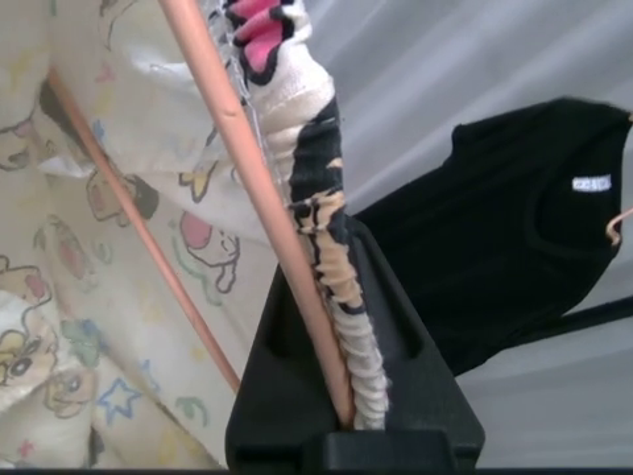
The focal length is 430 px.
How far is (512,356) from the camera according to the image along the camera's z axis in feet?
3.722

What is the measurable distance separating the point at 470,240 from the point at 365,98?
94.1 centimetres

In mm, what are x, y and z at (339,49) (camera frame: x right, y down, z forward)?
(73, -615, 1400)

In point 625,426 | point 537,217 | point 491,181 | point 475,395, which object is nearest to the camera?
point 537,217

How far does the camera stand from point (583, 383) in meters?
1.034

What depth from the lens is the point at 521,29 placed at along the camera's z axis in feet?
3.357

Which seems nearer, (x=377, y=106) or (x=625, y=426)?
(x=625, y=426)

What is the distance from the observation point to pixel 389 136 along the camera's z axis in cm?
133.8

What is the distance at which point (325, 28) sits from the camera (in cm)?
142.4

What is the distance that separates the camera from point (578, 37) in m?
0.945

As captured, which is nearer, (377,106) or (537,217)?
(537,217)

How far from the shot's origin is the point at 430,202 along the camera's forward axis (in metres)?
0.685

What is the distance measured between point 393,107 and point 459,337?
1.019m

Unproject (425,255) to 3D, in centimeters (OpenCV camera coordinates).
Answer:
(14.6, 2.4, 59.0)

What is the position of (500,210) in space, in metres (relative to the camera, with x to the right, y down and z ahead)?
(0.233, -0.035, 0.558)

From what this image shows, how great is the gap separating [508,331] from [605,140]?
0.949 ft

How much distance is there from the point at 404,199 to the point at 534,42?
1.907 feet

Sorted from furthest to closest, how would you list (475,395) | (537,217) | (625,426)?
(475,395) > (625,426) > (537,217)

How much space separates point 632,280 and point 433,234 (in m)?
0.606

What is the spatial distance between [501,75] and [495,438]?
96.1 centimetres

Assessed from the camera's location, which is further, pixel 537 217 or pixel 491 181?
pixel 491 181

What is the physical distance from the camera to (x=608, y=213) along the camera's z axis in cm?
46.3

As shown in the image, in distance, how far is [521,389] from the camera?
114.1 cm
